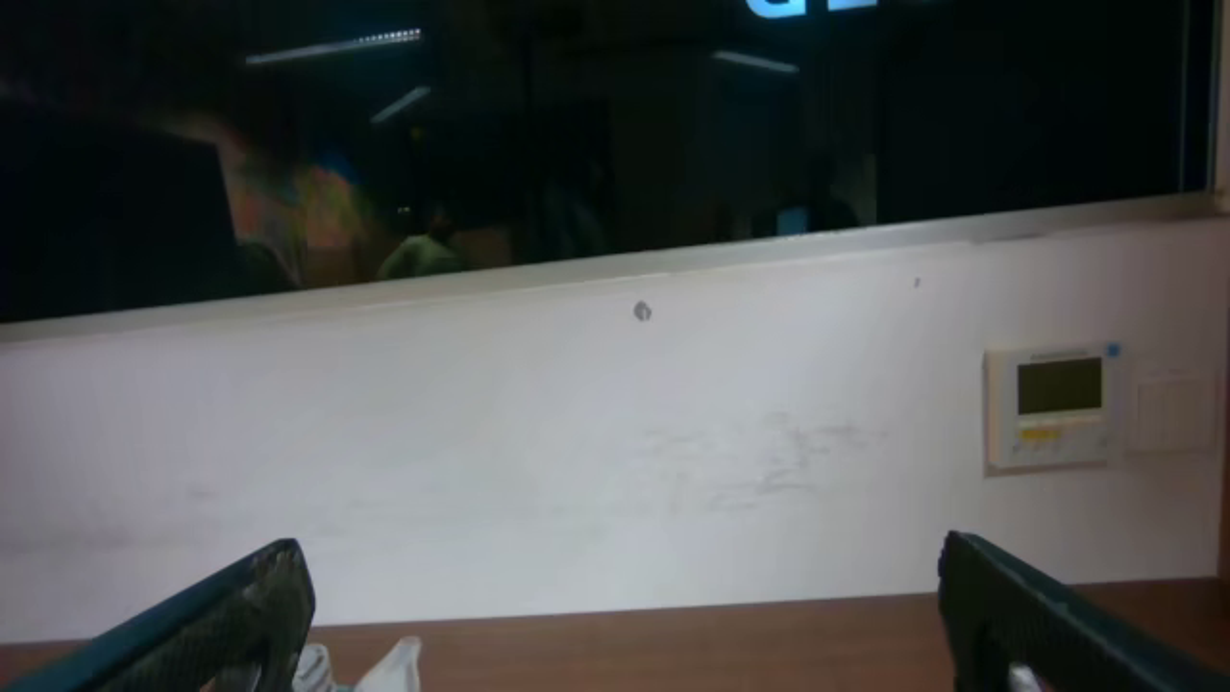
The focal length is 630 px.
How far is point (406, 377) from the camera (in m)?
0.68
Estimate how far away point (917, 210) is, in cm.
65.6
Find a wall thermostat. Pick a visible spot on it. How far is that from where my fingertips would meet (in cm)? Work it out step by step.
Where the fingertips would meet: at (608, 573), depth ≈ 9.5 cm
Wall thermostat: at (1052, 385), depth ≈ 61.4 cm
Ahead = object depth - fingertip depth = 61.4 - 9.5 = 51.9 cm
Right of the fingertips ≈ 44.0 cm
Down from the fingertips ≈ 0.6 cm
Distance = sqrt(ahead^2 + right^2 + down^2) = sqrt(51.9^2 + 44.0^2 + 0.6^2) = 68.0 cm
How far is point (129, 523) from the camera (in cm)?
73.8
